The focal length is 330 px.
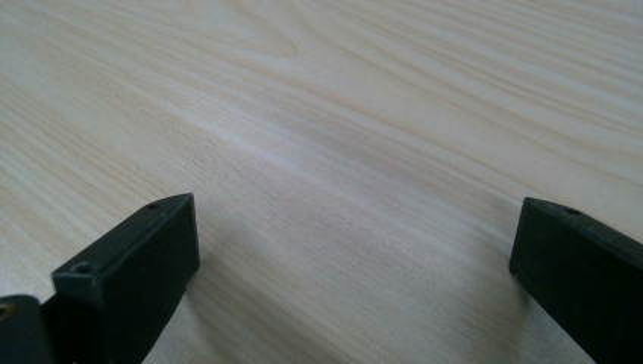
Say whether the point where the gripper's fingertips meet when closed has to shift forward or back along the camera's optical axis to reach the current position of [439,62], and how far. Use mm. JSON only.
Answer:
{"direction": "forward", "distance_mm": 22}

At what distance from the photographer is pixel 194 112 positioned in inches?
4.84

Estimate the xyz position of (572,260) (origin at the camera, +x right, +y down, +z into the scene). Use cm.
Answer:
(5.1, 1.6, 6.7)

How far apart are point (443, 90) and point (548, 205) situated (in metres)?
0.067

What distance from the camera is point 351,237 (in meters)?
0.101

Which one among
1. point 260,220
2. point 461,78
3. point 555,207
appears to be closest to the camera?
point 555,207

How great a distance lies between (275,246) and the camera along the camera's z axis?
0.100 meters

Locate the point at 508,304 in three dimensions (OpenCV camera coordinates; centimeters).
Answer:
(5.3, 3.4, 9.2)

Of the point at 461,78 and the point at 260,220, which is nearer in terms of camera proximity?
the point at 260,220

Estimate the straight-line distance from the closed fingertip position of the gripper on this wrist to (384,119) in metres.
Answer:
0.034

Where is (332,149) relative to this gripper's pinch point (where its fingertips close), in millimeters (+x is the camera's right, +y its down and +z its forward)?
(-5, -18, 3)

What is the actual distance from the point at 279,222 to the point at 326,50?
0.077 m

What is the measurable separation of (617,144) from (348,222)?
0.100 metres

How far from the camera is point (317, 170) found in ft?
0.366

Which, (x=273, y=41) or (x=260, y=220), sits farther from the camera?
(x=273, y=41)

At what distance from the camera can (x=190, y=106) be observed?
0.409 ft

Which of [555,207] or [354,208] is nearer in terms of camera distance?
[555,207]

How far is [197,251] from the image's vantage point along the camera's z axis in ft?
0.311

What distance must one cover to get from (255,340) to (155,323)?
32 mm

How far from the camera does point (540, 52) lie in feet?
0.449

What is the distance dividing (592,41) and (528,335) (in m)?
0.128

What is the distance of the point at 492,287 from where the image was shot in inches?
3.69

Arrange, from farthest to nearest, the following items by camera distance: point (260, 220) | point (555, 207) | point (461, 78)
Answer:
point (461, 78) > point (260, 220) > point (555, 207)

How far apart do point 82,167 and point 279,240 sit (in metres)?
0.074

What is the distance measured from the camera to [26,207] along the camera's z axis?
106mm

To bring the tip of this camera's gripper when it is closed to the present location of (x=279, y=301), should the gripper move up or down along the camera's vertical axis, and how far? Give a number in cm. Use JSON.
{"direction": "down", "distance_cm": 2.7}

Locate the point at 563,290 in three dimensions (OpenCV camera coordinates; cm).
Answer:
(5.1, 2.3, 6.9)
